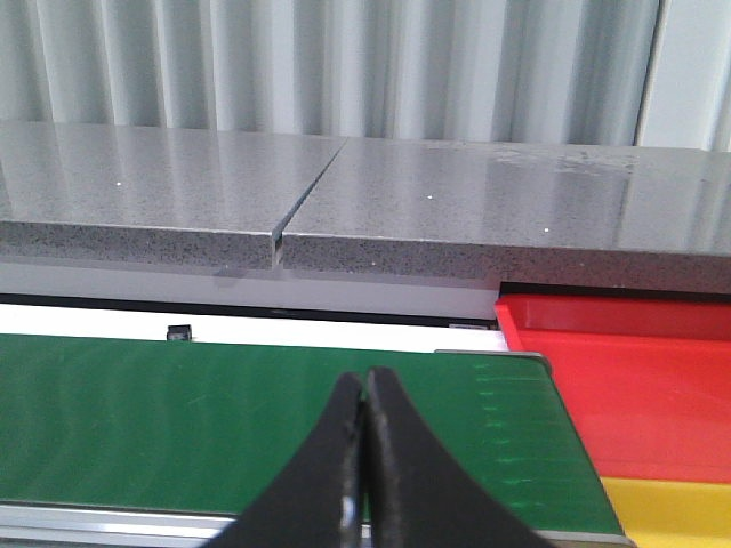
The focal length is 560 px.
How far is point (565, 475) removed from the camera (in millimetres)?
283

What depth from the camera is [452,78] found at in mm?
1074

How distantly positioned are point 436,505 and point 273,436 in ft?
0.82

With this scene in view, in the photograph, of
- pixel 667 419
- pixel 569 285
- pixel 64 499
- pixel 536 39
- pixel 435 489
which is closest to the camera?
pixel 435 489

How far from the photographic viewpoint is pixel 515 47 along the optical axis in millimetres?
1042

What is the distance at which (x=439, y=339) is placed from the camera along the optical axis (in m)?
0.55

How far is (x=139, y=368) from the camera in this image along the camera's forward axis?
0.36 metres

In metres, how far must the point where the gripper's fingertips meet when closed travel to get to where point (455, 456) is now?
0.20

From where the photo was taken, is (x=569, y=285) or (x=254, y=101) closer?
(x=569, y=285)

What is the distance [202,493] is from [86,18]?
3.725ft

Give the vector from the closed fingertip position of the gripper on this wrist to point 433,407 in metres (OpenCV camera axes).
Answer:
(0.039, 0.055, 0.217)

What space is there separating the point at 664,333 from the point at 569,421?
286 millimetres

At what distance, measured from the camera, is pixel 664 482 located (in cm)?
33.2

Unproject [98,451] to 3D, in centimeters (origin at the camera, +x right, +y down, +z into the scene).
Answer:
(-13.5, 9.8, 29.1)

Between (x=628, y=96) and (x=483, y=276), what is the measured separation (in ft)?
2.31

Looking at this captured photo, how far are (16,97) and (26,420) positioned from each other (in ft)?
3.61

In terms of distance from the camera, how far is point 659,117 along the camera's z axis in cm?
104.0

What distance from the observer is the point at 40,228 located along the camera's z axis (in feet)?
1.82

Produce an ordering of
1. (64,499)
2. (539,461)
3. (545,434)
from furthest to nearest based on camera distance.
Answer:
(545,434) > (539,461) > (64,499)

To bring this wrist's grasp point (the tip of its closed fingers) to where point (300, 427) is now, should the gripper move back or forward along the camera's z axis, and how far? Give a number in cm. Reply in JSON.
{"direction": "forward", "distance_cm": 19.5}

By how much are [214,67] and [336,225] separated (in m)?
0.67

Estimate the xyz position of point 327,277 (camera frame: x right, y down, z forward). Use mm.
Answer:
(-35, 17, 565)

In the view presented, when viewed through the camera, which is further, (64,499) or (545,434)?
(545,434)

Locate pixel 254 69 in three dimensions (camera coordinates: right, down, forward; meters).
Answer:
(-0.213, -0.378, 1.114)

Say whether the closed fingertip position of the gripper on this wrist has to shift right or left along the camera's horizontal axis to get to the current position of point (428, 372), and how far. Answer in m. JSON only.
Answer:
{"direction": "right", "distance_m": 0.040}

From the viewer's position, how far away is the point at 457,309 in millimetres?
570
